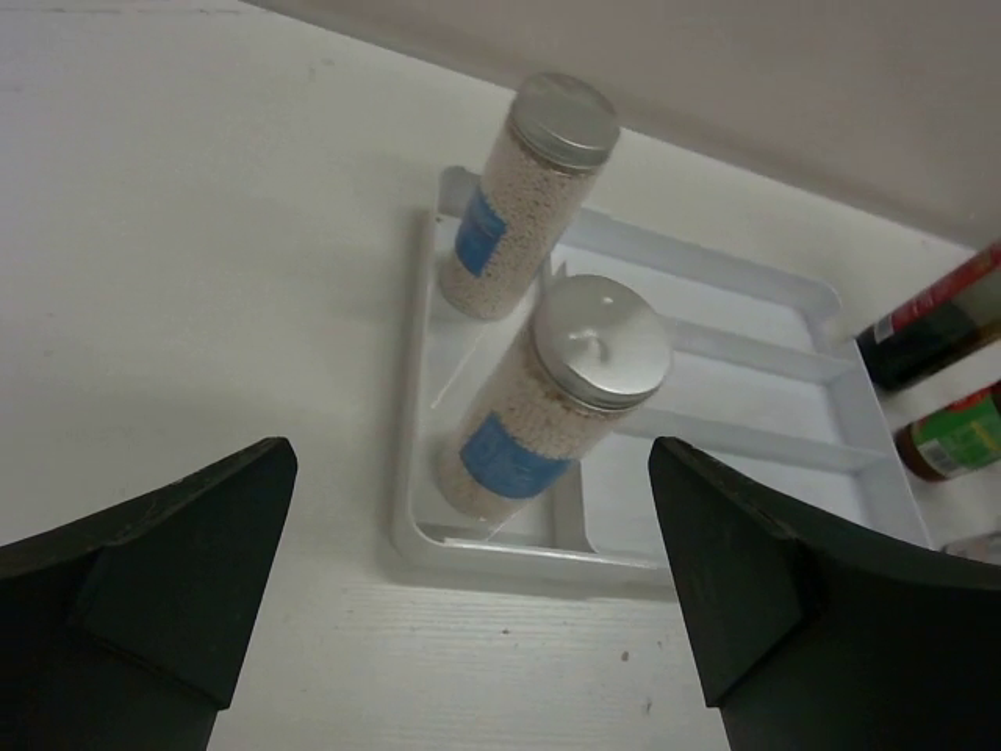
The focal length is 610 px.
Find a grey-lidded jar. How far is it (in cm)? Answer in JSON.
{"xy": [557, 136], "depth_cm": 29.6}
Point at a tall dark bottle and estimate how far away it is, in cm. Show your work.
Pixel: (950, 319)
Opposite edges: (923, 292), (966, 355)
Span in pixels = sqrt((966 - 923)^2 + (355 - 292)^2) = 76 px
Real span: about 6.0 cm
Depth = focal length * real span / span in pixels = 610 * 6.0 / 76 = 48.2 cm
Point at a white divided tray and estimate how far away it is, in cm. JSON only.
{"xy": [779, 402], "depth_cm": 47.8}
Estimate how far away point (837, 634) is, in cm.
6.8
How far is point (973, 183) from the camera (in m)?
0.697
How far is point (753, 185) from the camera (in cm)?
63.5
